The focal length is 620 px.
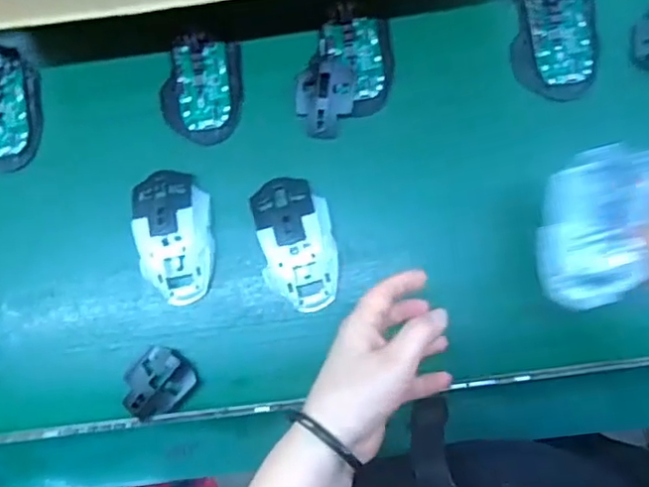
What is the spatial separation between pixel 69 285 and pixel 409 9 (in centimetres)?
40.7

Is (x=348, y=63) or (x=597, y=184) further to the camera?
(x=348, y=63)

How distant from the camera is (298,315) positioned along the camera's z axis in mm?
540

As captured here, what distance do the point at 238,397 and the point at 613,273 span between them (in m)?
0.31

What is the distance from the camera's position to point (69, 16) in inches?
19.87

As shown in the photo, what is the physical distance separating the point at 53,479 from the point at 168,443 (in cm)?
10.5

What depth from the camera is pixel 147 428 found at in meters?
0.54

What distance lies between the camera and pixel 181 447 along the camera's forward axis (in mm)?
546

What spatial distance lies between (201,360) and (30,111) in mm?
287

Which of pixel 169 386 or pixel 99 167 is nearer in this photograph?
pixel 169 386

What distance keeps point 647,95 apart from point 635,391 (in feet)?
0.83

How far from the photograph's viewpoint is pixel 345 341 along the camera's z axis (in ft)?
1.28

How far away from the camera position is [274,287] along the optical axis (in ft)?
1.76

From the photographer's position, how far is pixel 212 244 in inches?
21.54

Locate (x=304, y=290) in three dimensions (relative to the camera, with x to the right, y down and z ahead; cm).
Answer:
(-1.9, 4.2, 54.6)

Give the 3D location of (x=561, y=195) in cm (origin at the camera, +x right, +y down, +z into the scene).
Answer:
(18.0, -3.6, 48.0)

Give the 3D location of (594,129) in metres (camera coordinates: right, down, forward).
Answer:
(0.235, -0.099, 0.550)

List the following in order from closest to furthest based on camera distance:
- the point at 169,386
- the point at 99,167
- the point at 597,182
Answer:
1. the point at 597,182
2. the point at 169,386
3. the point at 99,167

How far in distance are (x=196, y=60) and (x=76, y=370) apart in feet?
1.01

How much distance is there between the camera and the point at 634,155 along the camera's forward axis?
17.92 inches

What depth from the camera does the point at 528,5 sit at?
0.56 metres

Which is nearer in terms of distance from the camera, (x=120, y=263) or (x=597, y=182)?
(x=597, y=182)

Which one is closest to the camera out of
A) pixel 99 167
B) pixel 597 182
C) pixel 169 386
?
pixel 597 182
